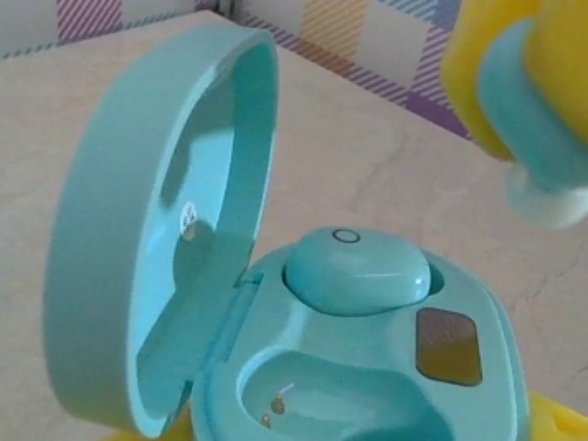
To get to the charging case at <347, 369> in this view, which way must the lid at <172, 111> slide, left or right?
=> right
For the earbud at <344, 270> to reach the lid at <172, 111>, which depth direction relative to the camera is needed: farther or closer?
=> closer
Moving the lid at <172, 111> toward the earbud at <344, 270>: is that a move to the left or to the right in this view?
=> right
Direction in the image for moving the lid at <172, 111> to the earbud at <344, 270>? Answer up or down.
=> down
